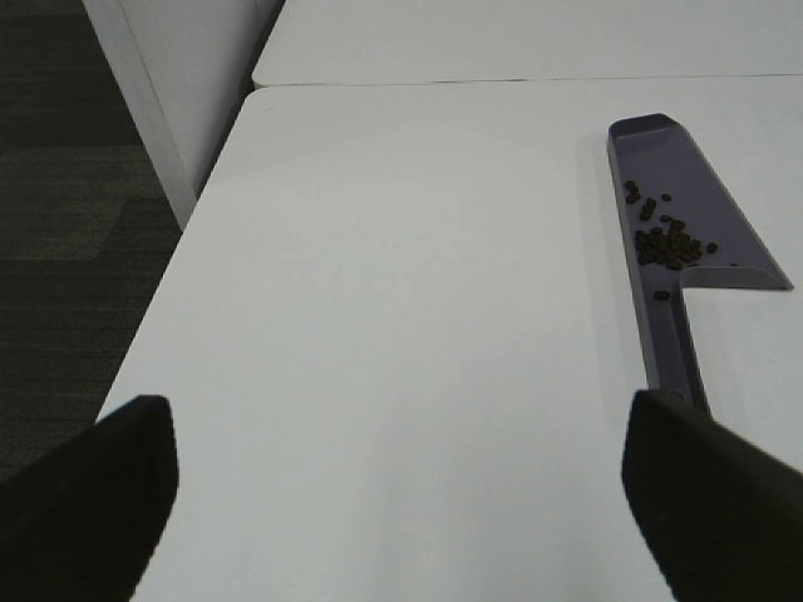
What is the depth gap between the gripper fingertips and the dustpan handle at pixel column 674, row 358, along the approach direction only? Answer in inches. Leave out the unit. 10.9
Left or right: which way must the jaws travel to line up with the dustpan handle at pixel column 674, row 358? right
